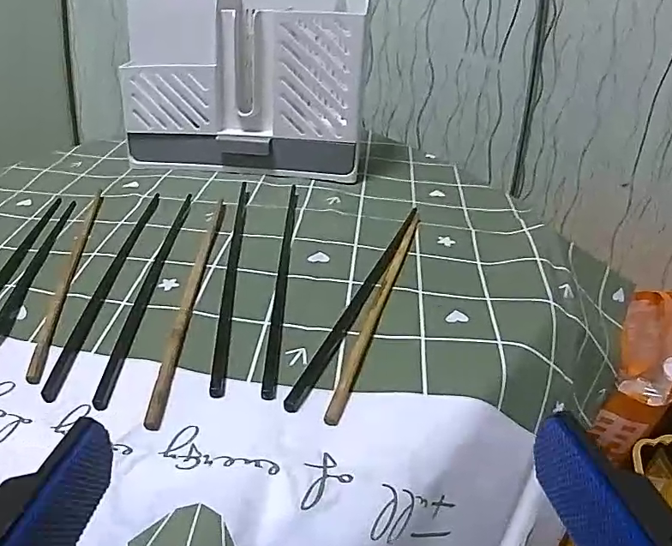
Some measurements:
So how far away from us is the spot at pixel column 145, row 384 in this picture in millimetres? No need to be exact. Number only.
Answer:
271
What's the extra depth of the spot at pixel column 56, row 128 beyond the spot at pixel column 256, row 169 in millimetres? No need to be exact. Number only.
Answer:
481
From where the camera sits, does the spot at pixel column 72, row 206 lie nearer than the spot at pixel column 504, row 95? (Y/N)
Answer:
Y
